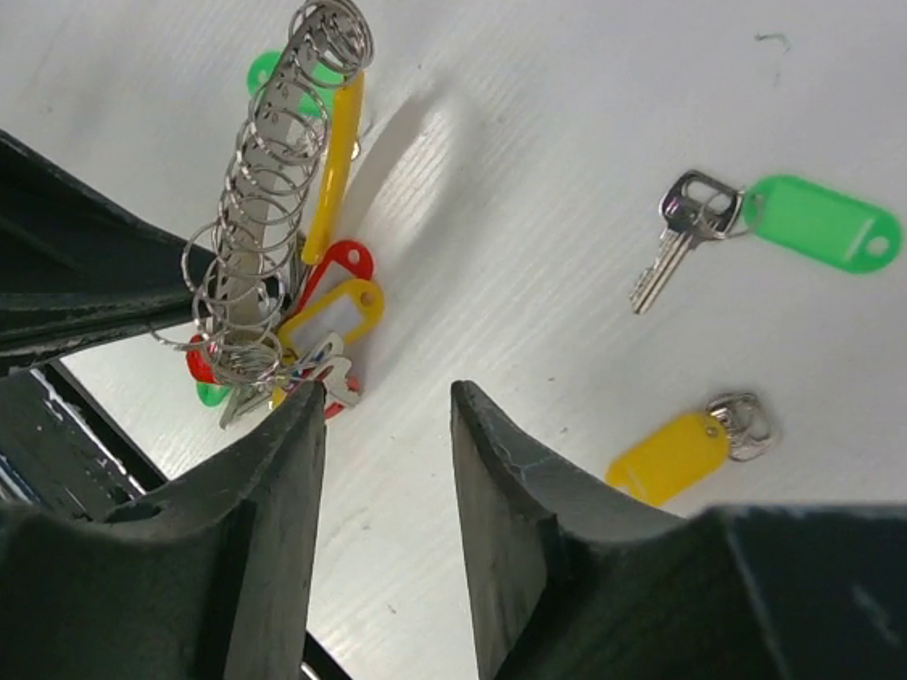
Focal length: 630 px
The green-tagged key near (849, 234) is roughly one inch across.
